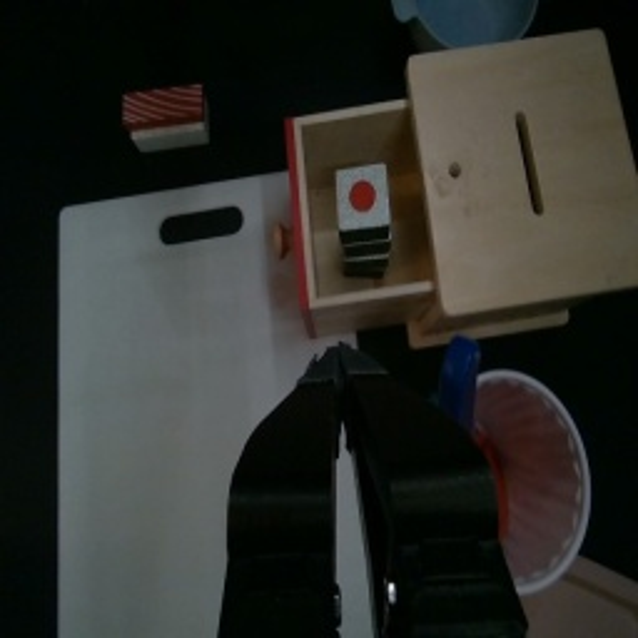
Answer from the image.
Between the point seen at x=362, y=215 and the small red-striped toy seen at x=165, y=110, what's the distance? Approx. 20.2 cm
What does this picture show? A black gripper is held over a white board, next to a wooden box with an open drawer, a pale ribbed cup and a red-striped block on a dark surface.
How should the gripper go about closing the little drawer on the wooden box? Push its red front gently and straight toward the box until it slides shut.
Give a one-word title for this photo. Drawer
Range to the surface at x=145, y=449? Approx. 33.2 cm
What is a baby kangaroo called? A joey
